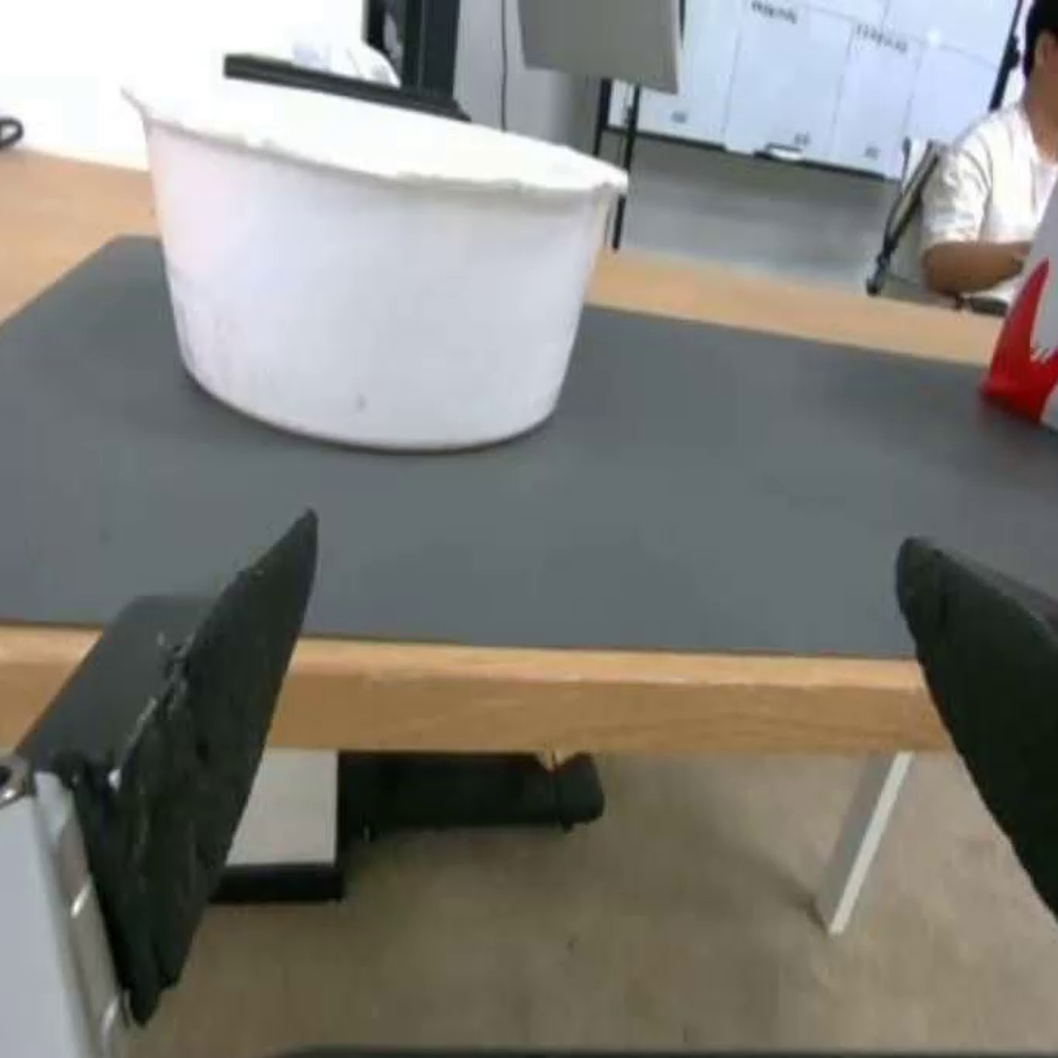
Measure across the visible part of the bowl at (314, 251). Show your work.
Physical span ≈ 19.0 cm
Opposite edges: (155, 209), (579, 322)
Apparent span = √((579 - 155)² + (322 - 209)²) = 439 px
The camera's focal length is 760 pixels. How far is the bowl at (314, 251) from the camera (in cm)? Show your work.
Depth = focal length · physical span / apparent span = 760 · 19.0 / 439 = 32.9 cm
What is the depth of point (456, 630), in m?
0.26
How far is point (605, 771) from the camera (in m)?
1.44
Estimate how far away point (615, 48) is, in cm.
182.4
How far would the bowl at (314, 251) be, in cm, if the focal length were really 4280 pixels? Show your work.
Depth = focal length · physical span / apparent span = 4280 · 19.0 / 439 = 185.2 cm
